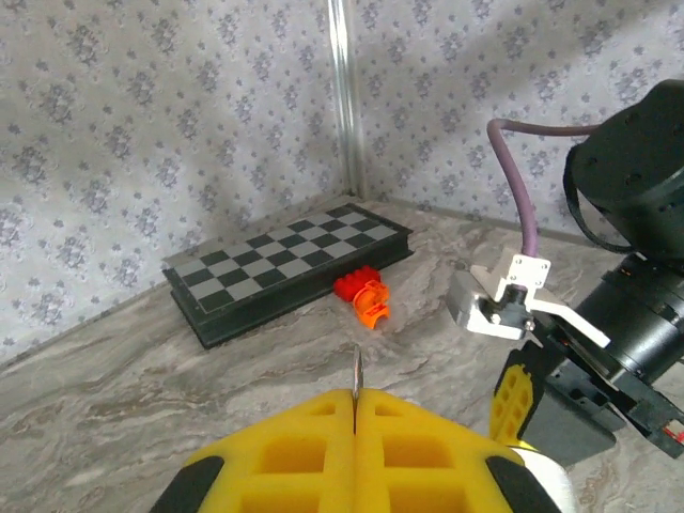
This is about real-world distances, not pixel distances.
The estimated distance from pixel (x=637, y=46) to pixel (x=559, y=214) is 27.5 cm.
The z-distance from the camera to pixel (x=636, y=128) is 19.5 cm.
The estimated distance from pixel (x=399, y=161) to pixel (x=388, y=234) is 31.1 cm.
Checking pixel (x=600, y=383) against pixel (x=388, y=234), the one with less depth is pixel (x=600, y=383).
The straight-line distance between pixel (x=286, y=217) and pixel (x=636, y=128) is 75.4 cm.
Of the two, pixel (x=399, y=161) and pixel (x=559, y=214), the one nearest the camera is pixel (x=559, y=214).
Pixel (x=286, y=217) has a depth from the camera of 90.1 cm.
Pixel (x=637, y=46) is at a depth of 58.0 cm.
